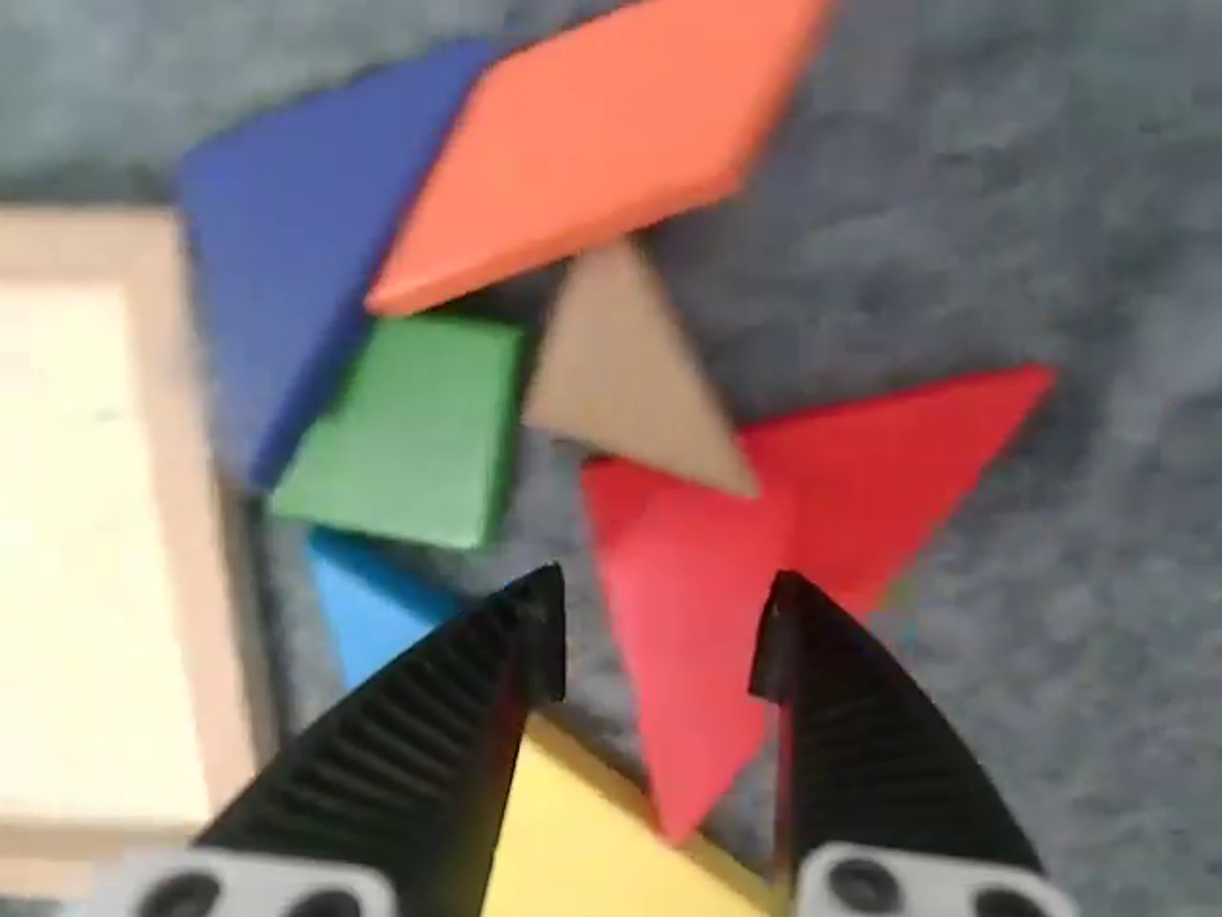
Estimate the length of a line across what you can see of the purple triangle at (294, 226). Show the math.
Real span ≈ 3.1 cm
Edge pixels: (180, 171), (376, 266)
Apparent span = √((376 - 180)² + (266 - 171)²) = 218 px
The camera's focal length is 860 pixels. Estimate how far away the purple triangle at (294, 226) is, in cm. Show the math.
Distance = focal length × real span / apparent span = 860 × 3.1 / 218 = 12.2 cm
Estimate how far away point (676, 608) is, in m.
0.131
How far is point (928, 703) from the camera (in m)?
0.099
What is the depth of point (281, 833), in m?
0.079
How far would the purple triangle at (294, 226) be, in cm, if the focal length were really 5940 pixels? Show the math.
Distance = focal length × real span / apparent span = 5940 × 3.1 / 218 = 84.5 cm
